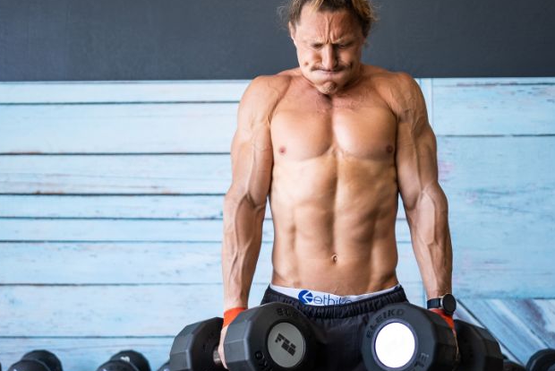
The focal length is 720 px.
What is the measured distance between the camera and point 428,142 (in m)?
1.96

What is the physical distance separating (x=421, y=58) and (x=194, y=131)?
103 centimetres

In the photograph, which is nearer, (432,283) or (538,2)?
(432,283)

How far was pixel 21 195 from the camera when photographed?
3078mm

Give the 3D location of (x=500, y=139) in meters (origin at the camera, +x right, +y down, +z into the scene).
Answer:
(0.94, -0.19, 3.05)

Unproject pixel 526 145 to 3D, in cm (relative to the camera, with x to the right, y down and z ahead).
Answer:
(105, -17, 304)

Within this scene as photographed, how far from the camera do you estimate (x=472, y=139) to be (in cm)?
304

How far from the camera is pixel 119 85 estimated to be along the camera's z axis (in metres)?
3.10

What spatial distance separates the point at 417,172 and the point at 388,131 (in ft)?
0.44

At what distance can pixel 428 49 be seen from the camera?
3.14 metres

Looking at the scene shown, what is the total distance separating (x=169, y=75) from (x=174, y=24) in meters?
0.23

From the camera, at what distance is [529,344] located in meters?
2.96

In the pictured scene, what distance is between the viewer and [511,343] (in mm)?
2963

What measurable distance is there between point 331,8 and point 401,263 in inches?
56.5

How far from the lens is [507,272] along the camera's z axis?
2.99 metres

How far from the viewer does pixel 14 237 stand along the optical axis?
306 cm

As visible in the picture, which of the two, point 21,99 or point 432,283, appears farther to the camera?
point 21,99

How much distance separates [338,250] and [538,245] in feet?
4.85

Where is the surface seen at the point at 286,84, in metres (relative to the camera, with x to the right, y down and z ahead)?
(0.03, -0.28, 2.00)

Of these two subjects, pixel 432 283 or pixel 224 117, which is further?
pixel 224 117

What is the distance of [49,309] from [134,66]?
43.5 inches
